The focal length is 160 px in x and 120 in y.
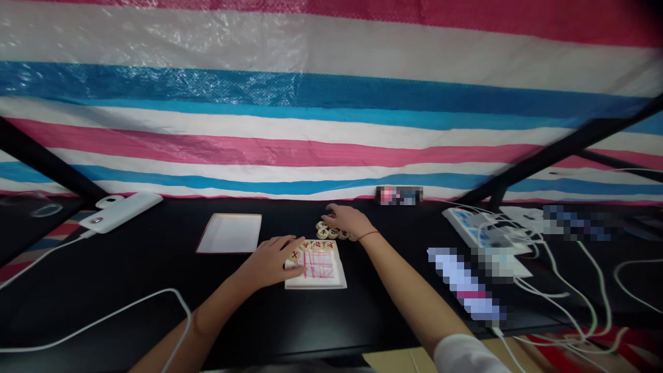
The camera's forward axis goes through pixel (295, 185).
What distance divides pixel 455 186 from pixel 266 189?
0.603 m

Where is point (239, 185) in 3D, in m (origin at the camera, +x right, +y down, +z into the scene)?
(-0.137, -0.001, 0.397)

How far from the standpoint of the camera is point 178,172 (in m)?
0.356

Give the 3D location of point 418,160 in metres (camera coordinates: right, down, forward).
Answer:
(0.296, -0.081, 0.393)

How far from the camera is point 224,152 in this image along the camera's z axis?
1.090ft

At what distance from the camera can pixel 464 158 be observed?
0.420m

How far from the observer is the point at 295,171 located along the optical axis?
37.2cm

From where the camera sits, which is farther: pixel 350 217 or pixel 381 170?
pixel 381 170

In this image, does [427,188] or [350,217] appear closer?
[350,217]

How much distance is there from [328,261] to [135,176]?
1.720ft

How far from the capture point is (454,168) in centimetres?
45.6

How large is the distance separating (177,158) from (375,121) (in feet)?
1.241

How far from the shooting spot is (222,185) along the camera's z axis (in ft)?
1.329

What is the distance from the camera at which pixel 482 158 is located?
42.9 cm

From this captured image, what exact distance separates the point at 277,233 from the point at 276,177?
0.361 meters

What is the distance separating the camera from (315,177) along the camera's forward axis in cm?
39.1

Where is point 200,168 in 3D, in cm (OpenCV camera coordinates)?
(-20.3, -4.7, 34.7)

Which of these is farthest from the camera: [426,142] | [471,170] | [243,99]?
[471,170]

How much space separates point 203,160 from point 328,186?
30.8 centimetres

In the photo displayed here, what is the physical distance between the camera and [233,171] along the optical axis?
354 mm

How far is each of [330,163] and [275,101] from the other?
0.651 feet

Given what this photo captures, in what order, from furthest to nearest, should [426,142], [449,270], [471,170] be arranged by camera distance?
[471,170]
[449,270]
[426,142]

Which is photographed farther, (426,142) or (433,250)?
(433,250)
